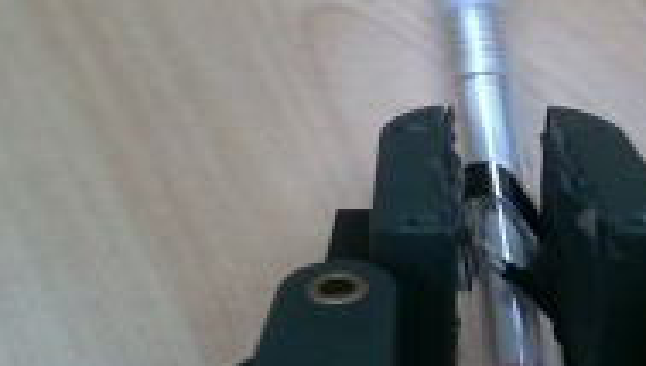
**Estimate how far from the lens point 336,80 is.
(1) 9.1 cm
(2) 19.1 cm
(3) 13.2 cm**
3

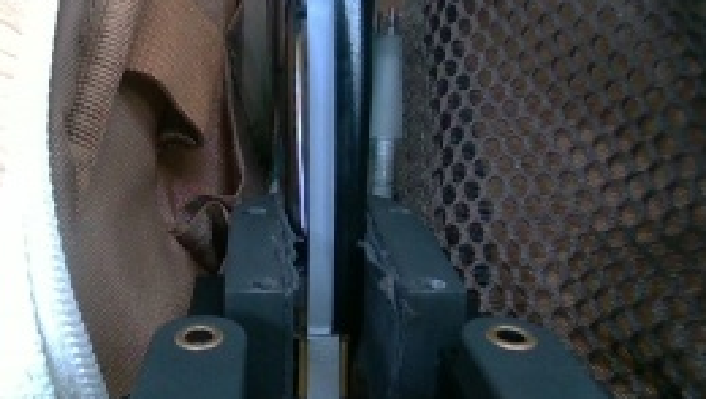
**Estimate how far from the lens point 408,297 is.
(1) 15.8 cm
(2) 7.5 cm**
2

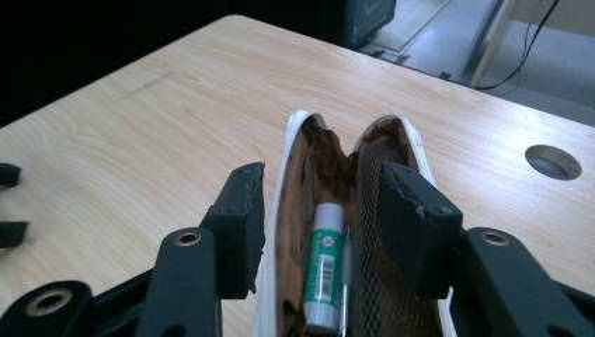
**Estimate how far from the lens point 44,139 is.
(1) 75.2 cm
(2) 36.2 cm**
2

